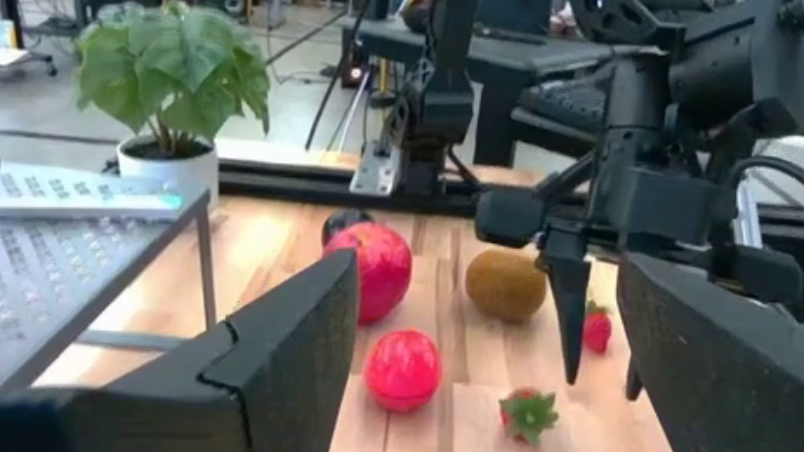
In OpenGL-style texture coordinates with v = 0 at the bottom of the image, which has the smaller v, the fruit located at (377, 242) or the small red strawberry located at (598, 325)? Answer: the small red strawberry
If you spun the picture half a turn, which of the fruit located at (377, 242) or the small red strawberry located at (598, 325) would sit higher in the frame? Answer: the small red strawberry
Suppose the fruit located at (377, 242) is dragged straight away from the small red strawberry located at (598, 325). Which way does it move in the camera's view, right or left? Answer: left
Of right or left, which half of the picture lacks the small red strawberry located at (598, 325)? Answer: left
